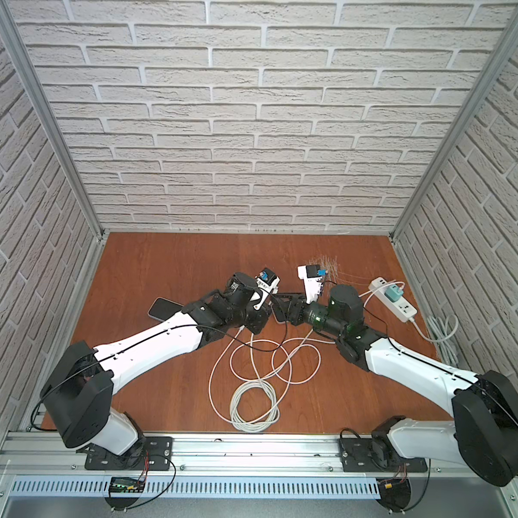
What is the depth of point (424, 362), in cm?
52.7
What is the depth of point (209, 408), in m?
0.823
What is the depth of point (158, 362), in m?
0.522
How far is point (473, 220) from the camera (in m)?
0.874
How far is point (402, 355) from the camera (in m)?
0.560
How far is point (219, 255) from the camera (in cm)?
116.8
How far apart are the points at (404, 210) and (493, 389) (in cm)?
84.8
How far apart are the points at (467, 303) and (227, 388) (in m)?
0.723
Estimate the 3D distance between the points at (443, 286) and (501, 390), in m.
0.642
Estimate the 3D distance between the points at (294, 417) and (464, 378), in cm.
45.2
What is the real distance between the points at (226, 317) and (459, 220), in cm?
79.2
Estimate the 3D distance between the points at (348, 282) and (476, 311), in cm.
36.0
